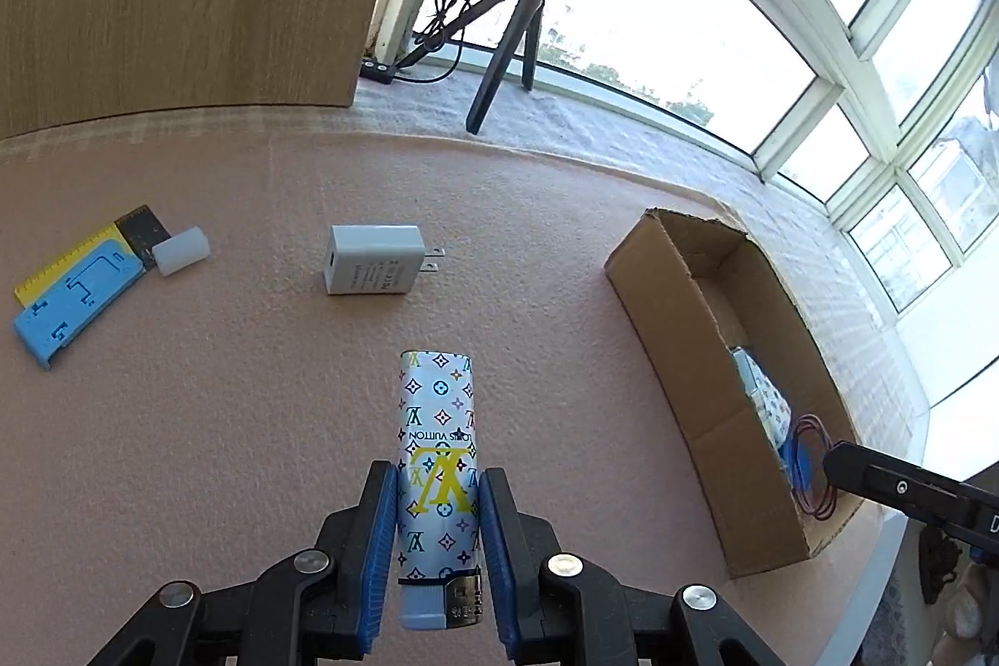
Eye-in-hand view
I'd like to know the width of the white charger plug seen at column 368, row 257.
(A) 13.4 centimetres (B) 8.2 centimetres (C) 5.0 centimetres
Answer:
C
Nearer to camera: the white charger plug seen at column 368, row 257, or the patterned lighter seen at column 437, row 413?
(A) the patterned lighter (B) the white charger plug
Answer:
A
How far away does the cardboard box seen at column 696, row 287 sit from the point where this was shot?
(A) 34.8 centimetres (B) 24.5 centimetres (C) 49.4 centimetres
Answer:
B
So how far is the white charger plug seen at column 368, row 257 from the cardboard box seen at column 696, row 287?
(A) 19.8 centimetres (B) 39.3 centimetres (C) 78.2 centimetres
Answer:
A
